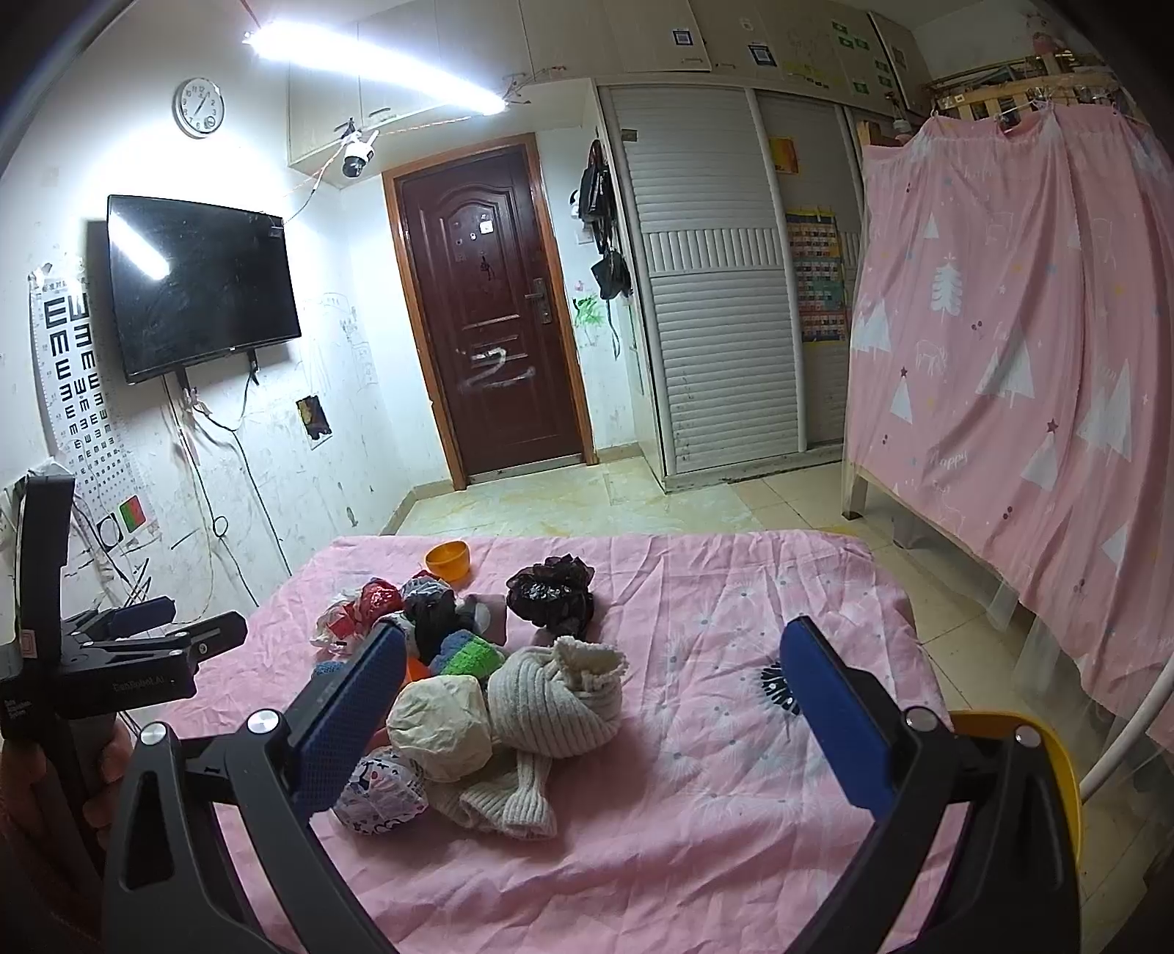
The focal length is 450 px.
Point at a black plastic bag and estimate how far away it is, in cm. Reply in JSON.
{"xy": [548, 594], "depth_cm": 29.0}
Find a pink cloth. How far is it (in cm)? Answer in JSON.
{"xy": [706, 829], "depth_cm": 14.6}
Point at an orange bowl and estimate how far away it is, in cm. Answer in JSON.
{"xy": [446, 561], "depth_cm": 37.3}
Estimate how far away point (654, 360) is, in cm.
192.4
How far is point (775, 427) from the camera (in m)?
2.098
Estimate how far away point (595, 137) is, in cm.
168.4
